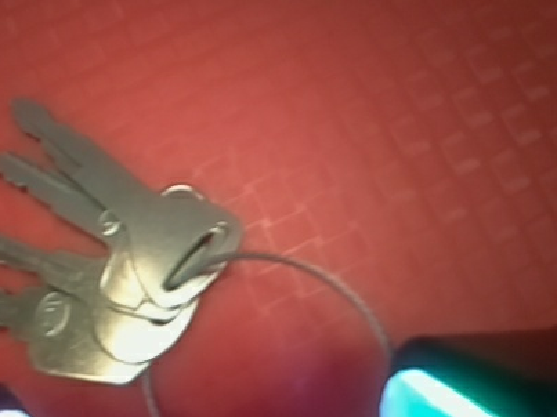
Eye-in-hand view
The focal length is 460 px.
1. Tell me the distance from the viewpoint to point x=7, y=147.
approximately 3.7 inches
2. Find the depth of point x=509, y=227.
approximately 4.2 inches
3. Point x=458, y=90 — depth?
approximately 4.4 inches
4. Judging by depth only, is point x=337, y=28 nearer to the viewer than point x=49, y=305? Write 1 for yes and 0 for no.
0
5. Distance from point x=509, y=227 to point x=49, y=305?
approximately 4.0 inches
6. In this image, is point x=505, y=227 over 3 inches away from the camera? Write 1 for yes and 0 for no.
1
